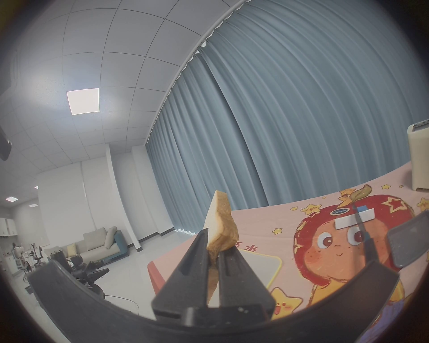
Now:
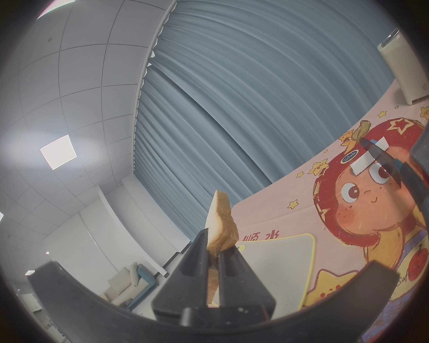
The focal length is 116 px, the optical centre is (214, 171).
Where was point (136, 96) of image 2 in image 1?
[174, 77]
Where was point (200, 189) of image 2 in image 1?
[201, 184]
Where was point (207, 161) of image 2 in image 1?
[218, 162]
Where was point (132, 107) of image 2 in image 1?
[167, 86]
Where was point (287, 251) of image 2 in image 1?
[258, 264]
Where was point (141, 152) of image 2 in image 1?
[160, 130]
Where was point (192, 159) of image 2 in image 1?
[204, 155]
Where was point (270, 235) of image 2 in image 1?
[249, 247]
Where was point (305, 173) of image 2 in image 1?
[299, 209]
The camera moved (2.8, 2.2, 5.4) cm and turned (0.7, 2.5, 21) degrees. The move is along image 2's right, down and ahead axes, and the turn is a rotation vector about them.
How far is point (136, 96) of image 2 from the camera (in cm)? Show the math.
Same point in image 1: (174, 77)
Lens distortion: too large to triangulate
Depth ≈ 154.8 cm
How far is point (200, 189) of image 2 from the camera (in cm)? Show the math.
Same point in image 1: (201, 184)
Lens distortion: small
With the camera's turn undone = (201, 184) rotated by (-0.7, -2.5, -21) degrees = (202, 190)
Parallax in x = 202 − 200 = 2 px, too small to triangulate
Depth ≈ 170.0 cm
